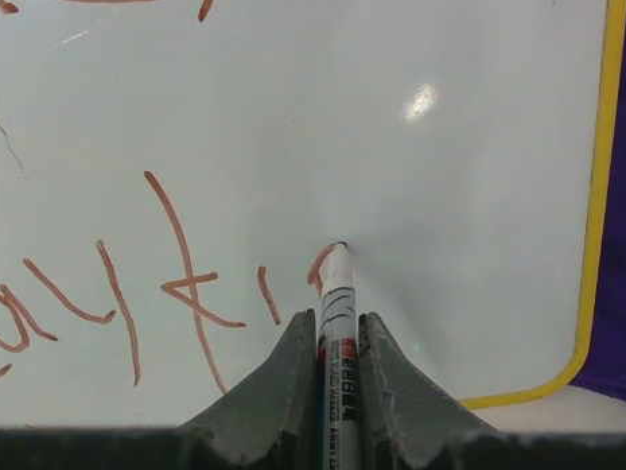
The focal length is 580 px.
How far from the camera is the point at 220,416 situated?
8.1 centimetres

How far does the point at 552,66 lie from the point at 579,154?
0.035 metres

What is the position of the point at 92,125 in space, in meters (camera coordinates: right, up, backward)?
(-0.073, 0.036, -0.199)

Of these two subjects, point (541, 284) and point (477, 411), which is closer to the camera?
point (541, 284)

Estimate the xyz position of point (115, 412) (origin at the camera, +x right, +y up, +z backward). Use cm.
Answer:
(-8.6, -7.8, -25.6)

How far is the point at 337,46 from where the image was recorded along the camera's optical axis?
18.8 cm

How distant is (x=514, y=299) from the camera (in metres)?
0.234

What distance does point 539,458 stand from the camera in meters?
0.032

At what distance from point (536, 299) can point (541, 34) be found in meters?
0.105

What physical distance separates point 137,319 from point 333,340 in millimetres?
131

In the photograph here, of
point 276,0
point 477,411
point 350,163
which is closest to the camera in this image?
point 276,0

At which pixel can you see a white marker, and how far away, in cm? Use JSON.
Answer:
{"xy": [338, 338], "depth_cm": 12.7}

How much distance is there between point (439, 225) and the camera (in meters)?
0.218

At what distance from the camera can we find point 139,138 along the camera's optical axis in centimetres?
20.1

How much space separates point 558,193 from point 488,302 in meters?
0.052

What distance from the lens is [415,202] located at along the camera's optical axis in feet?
0.701

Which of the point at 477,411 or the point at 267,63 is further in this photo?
the point at 477,411

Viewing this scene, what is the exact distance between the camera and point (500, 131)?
0.202m
